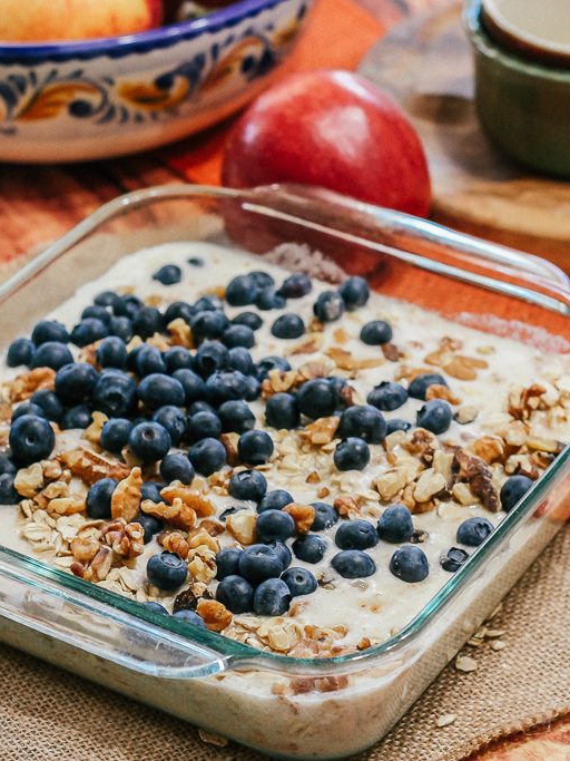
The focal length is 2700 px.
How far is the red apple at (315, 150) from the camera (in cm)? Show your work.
Endpoints: (224, 147), (431, 180)
Actual size ≈ 7.7 cm
Apparent size = √((431 - 224)² + (180 - 147)²) = 210 px
Depth = focal length × actual size / apparent size = 2700 × 7.7 / 210 = 99.0 cm
